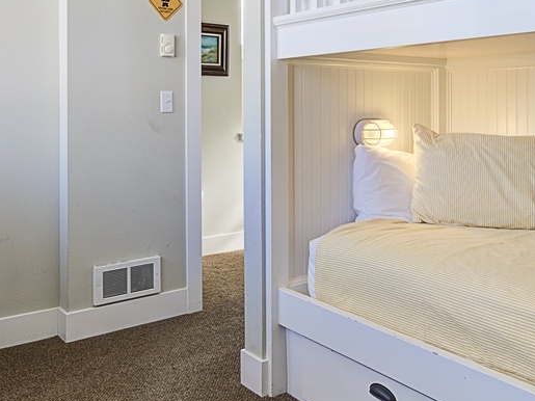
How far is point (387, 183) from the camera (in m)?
2.24
